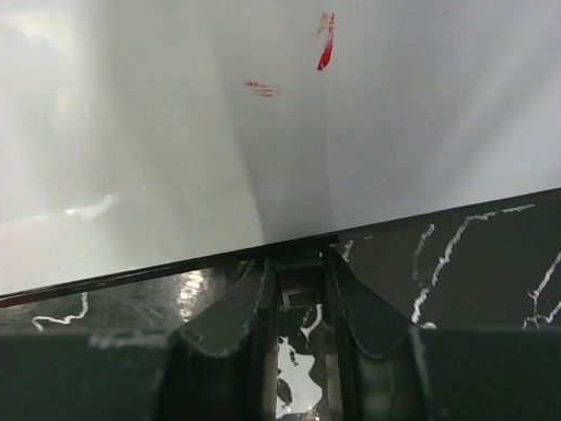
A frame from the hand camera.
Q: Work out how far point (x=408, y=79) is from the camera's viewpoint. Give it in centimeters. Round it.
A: That's 13 centimeters.
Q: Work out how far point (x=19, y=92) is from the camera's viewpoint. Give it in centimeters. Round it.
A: That's 12 centimeters.
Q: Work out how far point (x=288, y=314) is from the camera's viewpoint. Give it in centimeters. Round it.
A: That's 16 centimeters.
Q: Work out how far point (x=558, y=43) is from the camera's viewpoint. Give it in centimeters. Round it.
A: That's 13 centimeters.
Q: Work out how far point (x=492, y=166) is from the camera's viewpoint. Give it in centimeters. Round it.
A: That's 15 centimeters.
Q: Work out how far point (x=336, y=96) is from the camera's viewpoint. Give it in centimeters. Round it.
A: That's 13 centimeters.
